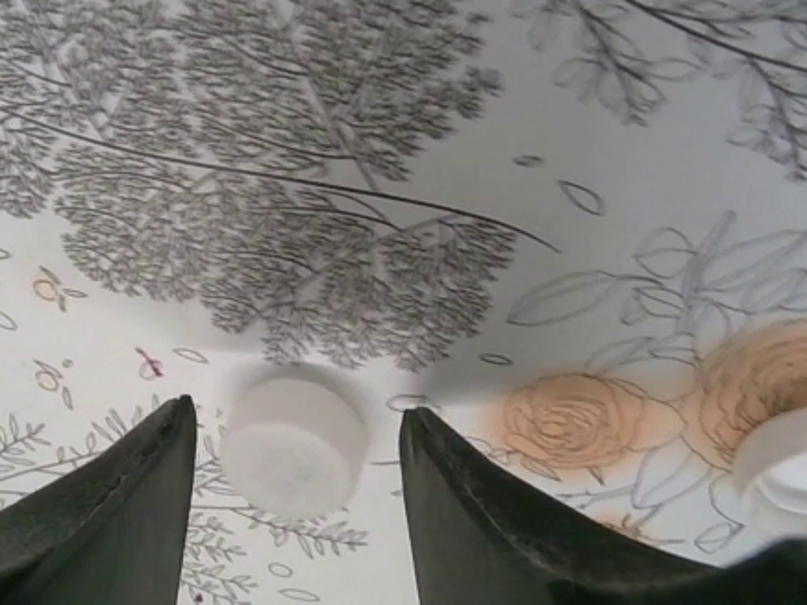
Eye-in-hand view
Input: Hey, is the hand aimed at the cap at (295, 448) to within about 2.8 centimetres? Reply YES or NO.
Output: YES
